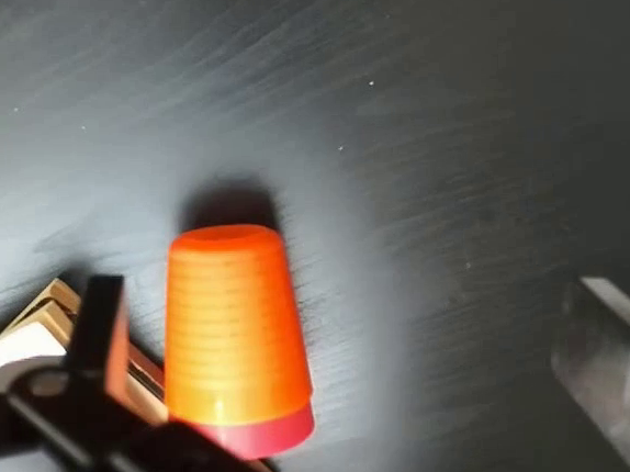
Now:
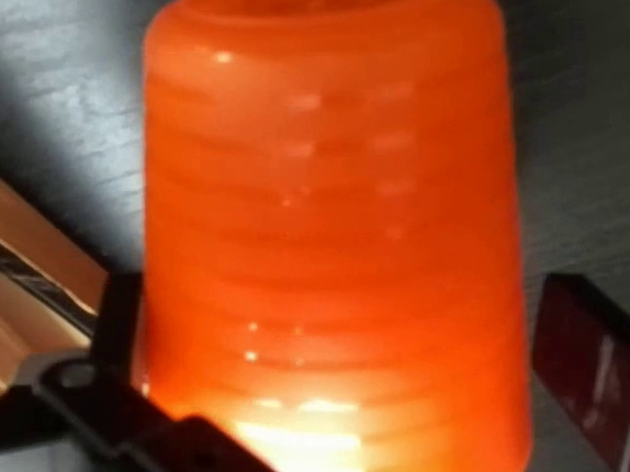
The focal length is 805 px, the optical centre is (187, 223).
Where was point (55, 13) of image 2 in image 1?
[128, 249]
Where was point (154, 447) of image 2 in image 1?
on the gripper
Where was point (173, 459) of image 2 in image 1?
on the gripper
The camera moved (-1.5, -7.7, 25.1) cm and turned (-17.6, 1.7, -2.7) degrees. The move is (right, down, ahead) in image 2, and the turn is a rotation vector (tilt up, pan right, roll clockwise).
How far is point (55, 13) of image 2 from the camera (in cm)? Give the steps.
Match in image 1: (128, 249)
Lens distortion: small
Corrected for the turn = (128, 249) rotated by (17.6, -1.7, 2.7) degrees = (106, -8)
Parallax in x = 106 − 55 = 51 px
Pixels from centre = 106 − 187 = -81 px
Depth = (focal length × move right − pixels from centre × move ahead) ÷ parallax = (805 × (-1.5) − (-81) × 25.1) ÷ 51 = (-1207.5 − (-2033.1)) ÷ 51 = 825.6 ÷ 51 = 16.2 cm
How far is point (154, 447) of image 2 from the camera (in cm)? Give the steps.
Match in image 1: it moves with the camera, so can't triangulate
Depth by eye ≈ 9.4 cm
